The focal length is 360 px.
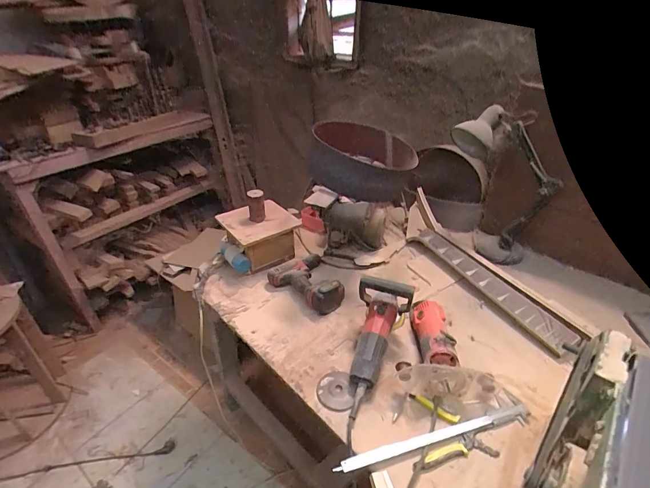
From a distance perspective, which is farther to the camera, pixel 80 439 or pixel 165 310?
pixel 165 310

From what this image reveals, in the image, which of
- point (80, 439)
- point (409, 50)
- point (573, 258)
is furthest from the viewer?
point (80, 439)

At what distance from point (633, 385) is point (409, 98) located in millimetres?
1089

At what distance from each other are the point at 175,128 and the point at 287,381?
1.450 metres

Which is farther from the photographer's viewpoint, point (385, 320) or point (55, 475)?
point (55, 475)

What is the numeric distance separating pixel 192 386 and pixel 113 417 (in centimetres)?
30.9

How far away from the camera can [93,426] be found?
1391 millimetres

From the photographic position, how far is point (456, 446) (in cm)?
64.5

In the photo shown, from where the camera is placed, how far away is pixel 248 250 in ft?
3.306

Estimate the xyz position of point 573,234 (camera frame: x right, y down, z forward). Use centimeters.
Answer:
(72.5, -2.7, 103.8)

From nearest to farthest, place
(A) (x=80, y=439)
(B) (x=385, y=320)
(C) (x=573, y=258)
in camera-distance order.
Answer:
(B) (x=385, y=320)
(C) (x=573, y=258)
(A) (x=80, y=439)

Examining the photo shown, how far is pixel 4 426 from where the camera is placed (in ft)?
4.422

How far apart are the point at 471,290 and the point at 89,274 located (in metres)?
1.661

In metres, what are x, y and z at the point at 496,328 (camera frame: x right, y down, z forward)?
(0.421, 0.207, 0.876)

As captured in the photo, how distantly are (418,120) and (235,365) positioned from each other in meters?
1.228

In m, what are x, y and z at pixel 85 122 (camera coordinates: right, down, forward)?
(-1.042, -0.528, 1.549)

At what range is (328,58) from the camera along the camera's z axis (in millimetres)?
1298

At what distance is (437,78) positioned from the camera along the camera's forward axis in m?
1.205

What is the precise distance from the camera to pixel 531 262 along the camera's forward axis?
108.5cm

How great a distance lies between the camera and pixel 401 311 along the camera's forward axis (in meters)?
0.823

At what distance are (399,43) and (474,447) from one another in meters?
1.190

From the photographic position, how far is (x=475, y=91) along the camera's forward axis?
1.169m

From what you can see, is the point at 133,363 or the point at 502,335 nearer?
the point at 502,335
